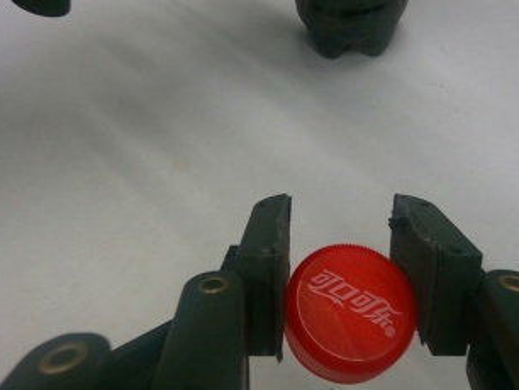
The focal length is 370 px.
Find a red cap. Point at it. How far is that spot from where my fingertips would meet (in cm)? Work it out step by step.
Where the fingertips would meet: at (337, 224), depth ≈ 11.2 cm
Red cap: at (350, 311), depth ≈ 6.9 cm
Forward = object depth - fingertip depth = 6.9 - 11.2 = -4.3 cm
Right of the fingertips ≈ -0.1 cm
Down from the fingertips ≈ 1.4 cm
Total distance = sqrt(forward^2 + right^2 + down^2) = sqrt((-4.3)^2 + (-0.1)^2 + 1.4^2) = 4.5 cm
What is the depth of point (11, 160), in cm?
20.9
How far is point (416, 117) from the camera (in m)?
0.191
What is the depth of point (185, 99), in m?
0.214
